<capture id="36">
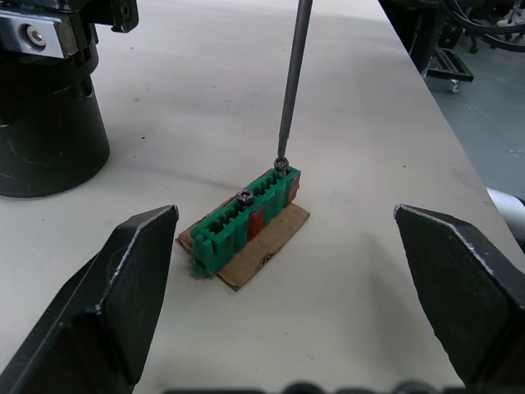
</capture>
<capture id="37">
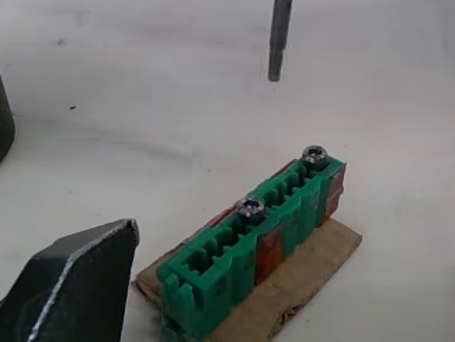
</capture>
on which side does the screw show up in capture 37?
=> right
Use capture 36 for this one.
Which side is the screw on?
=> left
